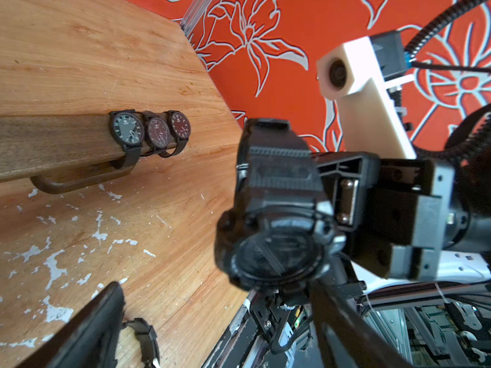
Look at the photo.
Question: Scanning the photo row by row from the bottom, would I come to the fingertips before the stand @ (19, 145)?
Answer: Yes.

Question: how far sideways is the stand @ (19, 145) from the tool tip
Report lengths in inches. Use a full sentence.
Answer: The left-right offset of the stand @ (19, 145) with respect to the end effector is 7 inches left.

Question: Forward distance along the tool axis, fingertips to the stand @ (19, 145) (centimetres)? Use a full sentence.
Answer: The approach depth from the fingertips to the stand @ (19, 145) is about 11 centimetres.

